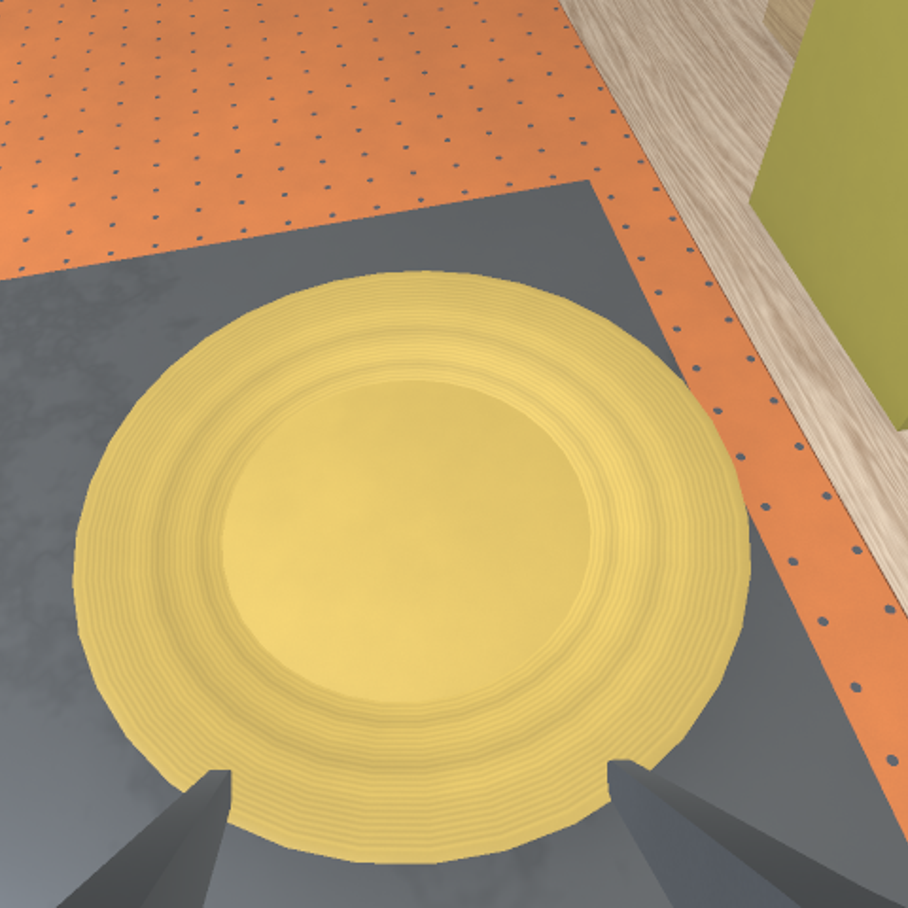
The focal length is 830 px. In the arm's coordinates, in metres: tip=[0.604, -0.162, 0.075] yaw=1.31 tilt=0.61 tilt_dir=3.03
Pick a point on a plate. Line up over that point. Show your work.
Plate: pixel (411, 566)
Where the gripper would land if lowered straight down: (443, 893)
Error right in the image ≈ -0.004 m
Error up in the image ≈ 0.113 m
Image right, in the arm's axes = (cos(yaw), sin(yaw)) = (cos(1.31), sin(1.31)) = (0.258, 0.966)
Image up, in the arm's axes = (-sin(yaw), cos(yaw)) = (-0.966, 0.258)
Move = error right × image right + error up × image up = -0.004 × (0.258, 0.966) + 0.113 × (-0.966, 0.258) = (-0.110, 0.025) m
New position = tip + move = (0.604, -0.162) + (-0.110, 0.025) = (0.494, -0.137) m
Length of the move = √((-0.110)² + 0.025²) = 0.113 m
Lined up before moving (within 0.02 m)? 0.113 ≥ 0.02, so no
